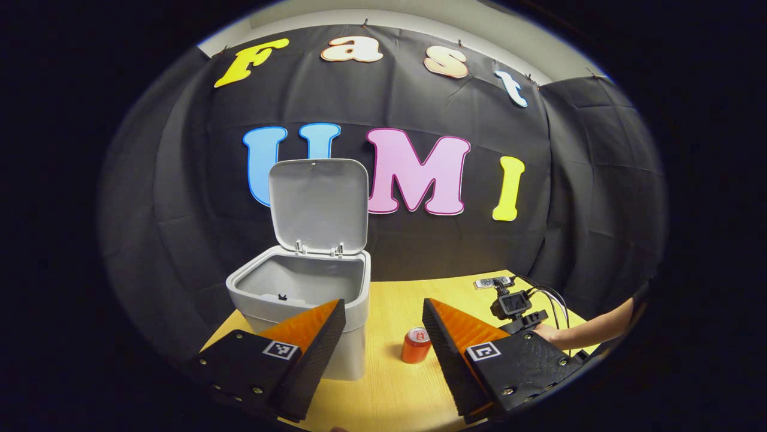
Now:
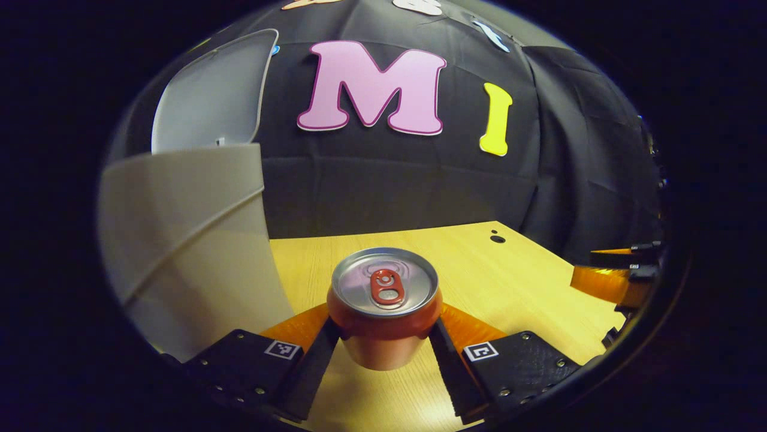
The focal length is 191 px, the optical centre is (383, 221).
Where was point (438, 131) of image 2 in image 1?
[460, 211]
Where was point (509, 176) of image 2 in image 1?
[516, 234]
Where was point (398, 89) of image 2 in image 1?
[433, 179]
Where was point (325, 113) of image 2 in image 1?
[382, 200]
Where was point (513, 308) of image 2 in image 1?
hidden
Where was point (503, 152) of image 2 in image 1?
[512, 217]
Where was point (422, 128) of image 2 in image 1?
[448, 210]
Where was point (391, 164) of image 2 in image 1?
[426, 236]
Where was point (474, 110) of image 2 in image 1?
[490, 184]
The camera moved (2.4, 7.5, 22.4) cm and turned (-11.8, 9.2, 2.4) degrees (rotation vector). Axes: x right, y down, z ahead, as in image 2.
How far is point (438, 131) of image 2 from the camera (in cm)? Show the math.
In image 1: (460, 211)
Lens distortion: too large to triangulate
Estimated depth ≈ 43.2 cm
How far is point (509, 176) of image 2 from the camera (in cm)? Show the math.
In image 1: (516, 234)
Lens distortion: too large to triangulate
Estimated depth ≈ 57.5 cm
